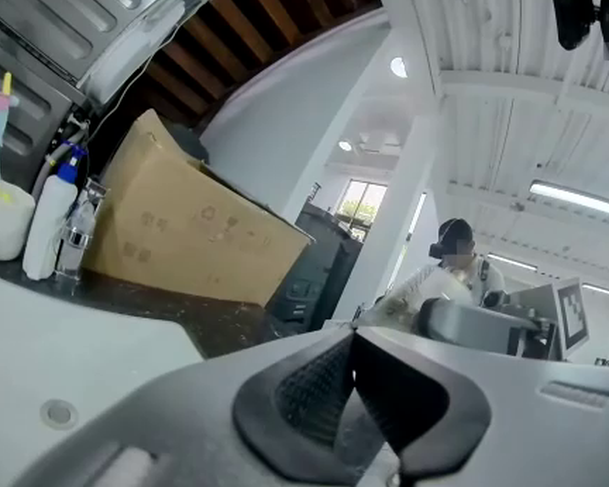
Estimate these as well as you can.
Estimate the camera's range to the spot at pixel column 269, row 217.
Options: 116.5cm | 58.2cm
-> 58.2cm
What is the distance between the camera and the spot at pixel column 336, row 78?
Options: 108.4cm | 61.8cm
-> 108.4cm
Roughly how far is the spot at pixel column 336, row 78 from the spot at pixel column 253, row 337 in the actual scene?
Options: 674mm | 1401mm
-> 1401mm
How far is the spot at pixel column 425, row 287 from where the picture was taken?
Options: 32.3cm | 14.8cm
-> 14.8cm
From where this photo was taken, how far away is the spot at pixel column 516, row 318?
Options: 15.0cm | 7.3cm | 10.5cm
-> 10.5cm
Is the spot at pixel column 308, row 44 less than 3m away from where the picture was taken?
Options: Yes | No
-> Yes
